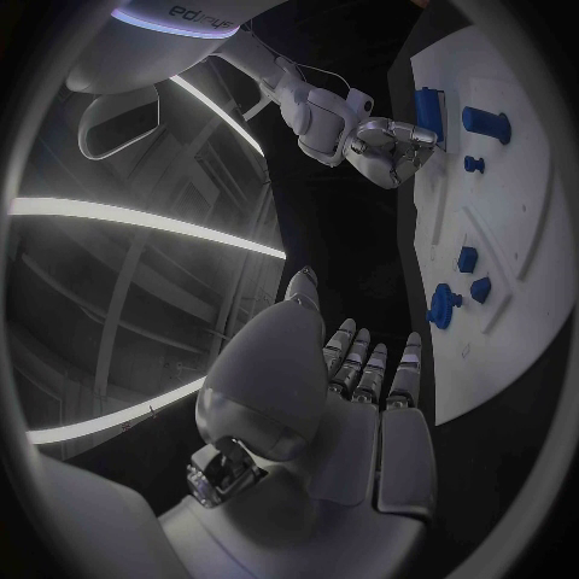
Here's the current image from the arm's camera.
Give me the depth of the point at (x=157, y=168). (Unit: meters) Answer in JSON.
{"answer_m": 1.71}
